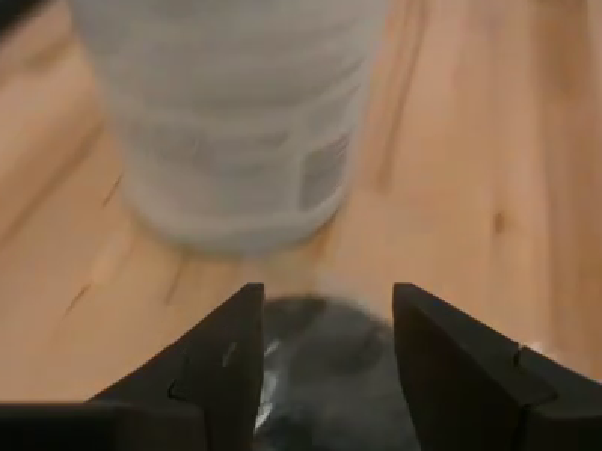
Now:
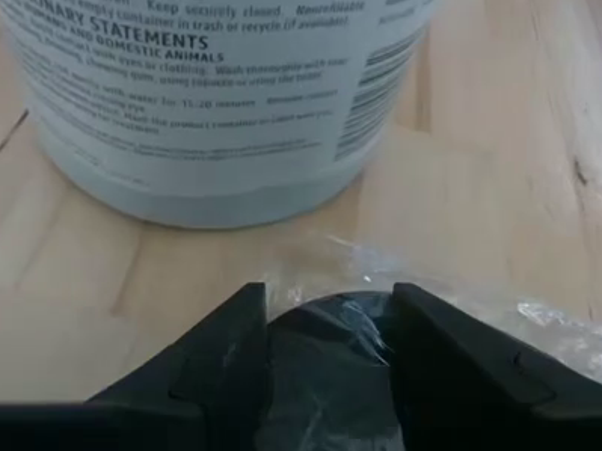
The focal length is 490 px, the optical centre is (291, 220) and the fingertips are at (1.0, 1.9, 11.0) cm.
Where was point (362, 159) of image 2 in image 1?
[323, 211]
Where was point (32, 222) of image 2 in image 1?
[120, 248]
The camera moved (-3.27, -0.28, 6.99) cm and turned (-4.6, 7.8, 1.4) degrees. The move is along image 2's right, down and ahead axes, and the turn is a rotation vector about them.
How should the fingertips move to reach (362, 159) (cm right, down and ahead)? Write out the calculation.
Match in image 1: (323, 211)
Lens distortion: small
With the camera's turn undone = (323, 211) rotated by (4.6, -7.8, -1.4) degrees = (255, 171)
Parallax in x = 255 - 362 = -107 px
Pixels from centre = 255 - 291 = -36 px
Depth = (focal length * move right - pixels from centre * move ahead) / parallax = (490 * (-3.27) - (-36) * 6.99) / (-107) = (-1602.3 - (-251.64)) / (-107) = -1350.66 / (-107) = 12.6 cm
Right of the camera = (x - centre x) * depth / focal length = (362 - 291) * 12.6 / 490 = 1.8 cm
Down from the camera = (y - centre y) * depth / focal length = (159 - 220) * 12.6 / 490 = -1.6 cm
From the fingertips = (right, down, depth) - fingertips = (1.8, -1.6, 12.6) - (1.0, 1.9, 11.0) = (0.8, -3.5, 1.6) cm
Is that point where the fingertips would close? no
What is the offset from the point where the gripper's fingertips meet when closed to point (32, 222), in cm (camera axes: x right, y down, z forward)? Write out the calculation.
Match in image 1: (120, 248)
Lens distortion: small, but there's too little parallax to triangulate reliably
Estimated depth: about 12.1 cm
Right of the camera = (x - centre x) * depth / focal length = (32 - 291) * 12.1 / 490 = -6.4 cm
Down from the camera = (y - centre y) * depth / focal length = (222 - 220) * 12.1 / 490 = 0.0 cm
From the fingertips = (right, down, depth) - fingertips = (-6.4, 0.0, 12.1) - (1.0, 1.9, 11.0) = (-7.4, -1.9, 1.1) cm
Is that point where the fingertips would close? no
